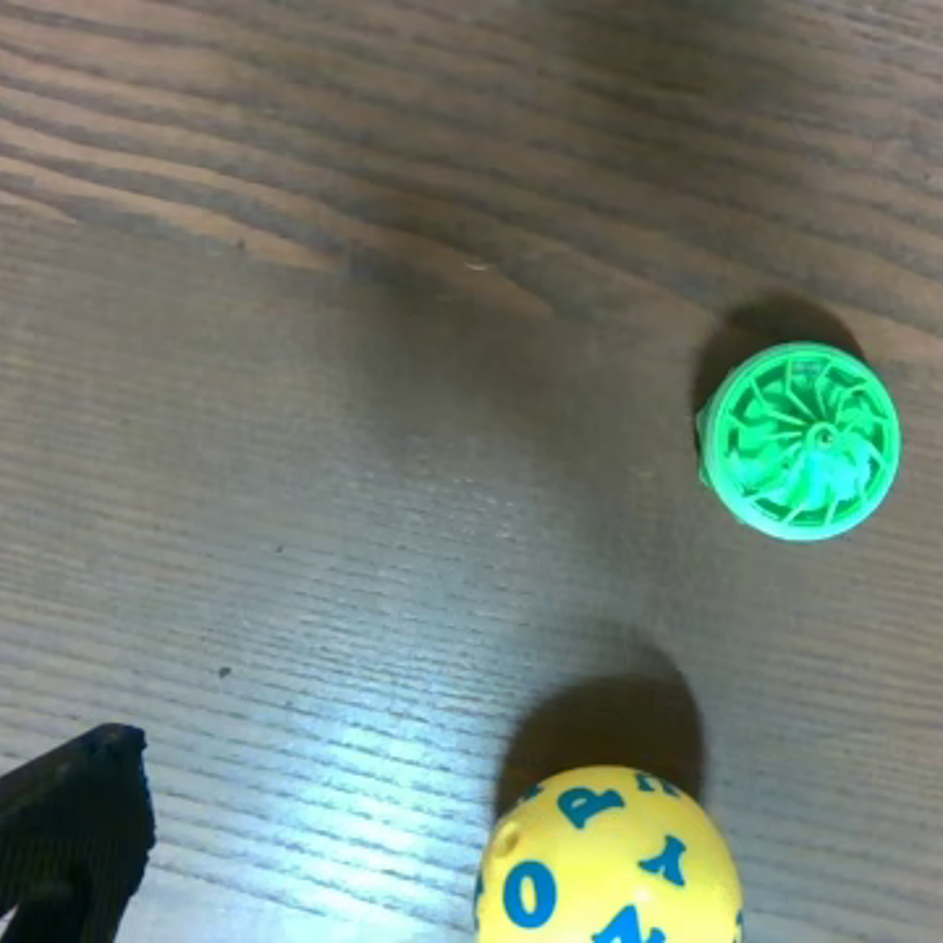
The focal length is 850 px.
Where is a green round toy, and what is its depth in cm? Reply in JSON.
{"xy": [802, 441], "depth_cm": 22.0}
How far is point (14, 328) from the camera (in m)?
0.235
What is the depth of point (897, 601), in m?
0.250
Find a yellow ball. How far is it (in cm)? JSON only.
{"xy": [609, 865], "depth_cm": 18.8}
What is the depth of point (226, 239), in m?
0.238
